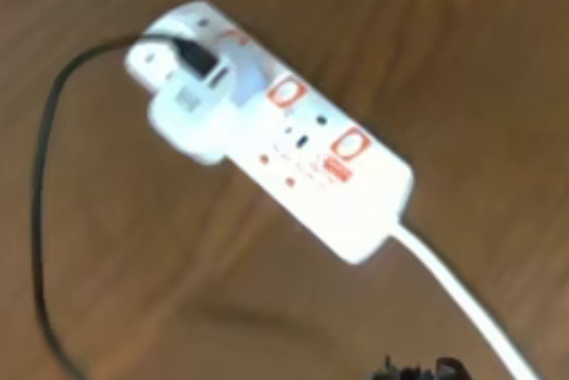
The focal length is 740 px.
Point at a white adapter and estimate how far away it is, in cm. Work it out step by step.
Position in the image: (235, 109)
Endpoints: (240, 167), (308, 82)
Apparent size = √((308 - 240)² + (167 - 82)²) = 109 px
Actual size ≈ 6.6 cm
Distance = focal length · actual size / apparent size = 740 · 6.6 / 109 = 44.8 cm
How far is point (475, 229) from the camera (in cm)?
42.9
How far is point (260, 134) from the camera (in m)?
0.441
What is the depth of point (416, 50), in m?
0.472
